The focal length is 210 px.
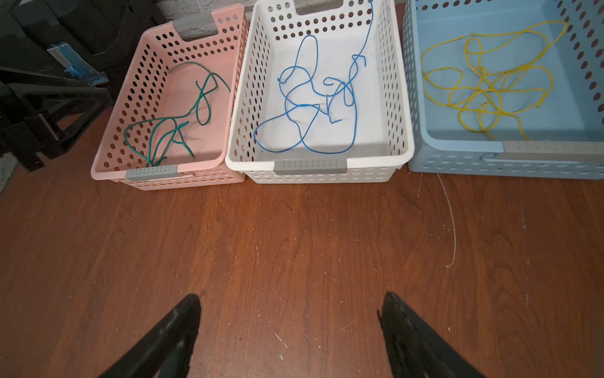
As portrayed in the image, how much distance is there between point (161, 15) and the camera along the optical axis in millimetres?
471

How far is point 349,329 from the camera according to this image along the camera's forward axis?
0.794 ft

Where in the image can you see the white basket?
(310, 177)

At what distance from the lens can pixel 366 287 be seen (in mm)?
252

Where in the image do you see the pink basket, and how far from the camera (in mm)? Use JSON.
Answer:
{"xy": [195, 181], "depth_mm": 327}

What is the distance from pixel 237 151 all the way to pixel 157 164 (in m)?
0.189

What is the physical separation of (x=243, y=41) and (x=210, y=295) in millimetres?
363

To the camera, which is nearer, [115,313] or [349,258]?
[349,258]

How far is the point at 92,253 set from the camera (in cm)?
34.4

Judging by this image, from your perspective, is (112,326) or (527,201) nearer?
(527,201)

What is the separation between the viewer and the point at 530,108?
10.92 inches

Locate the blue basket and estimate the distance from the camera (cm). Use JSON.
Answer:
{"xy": [458, 167], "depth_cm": 24.1}

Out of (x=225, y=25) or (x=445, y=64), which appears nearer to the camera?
(x=445, y=64)

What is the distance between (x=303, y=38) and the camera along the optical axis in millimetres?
361

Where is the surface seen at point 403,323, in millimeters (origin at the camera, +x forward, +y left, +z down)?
(79, -42, 48)

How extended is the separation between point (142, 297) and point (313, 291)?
0.242m

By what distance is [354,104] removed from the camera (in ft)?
1.091

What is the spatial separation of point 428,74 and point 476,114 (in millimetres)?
86

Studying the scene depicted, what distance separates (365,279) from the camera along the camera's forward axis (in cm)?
25.5

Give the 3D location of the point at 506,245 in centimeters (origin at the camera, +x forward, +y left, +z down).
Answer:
(24.0, -24.4, 6.4)
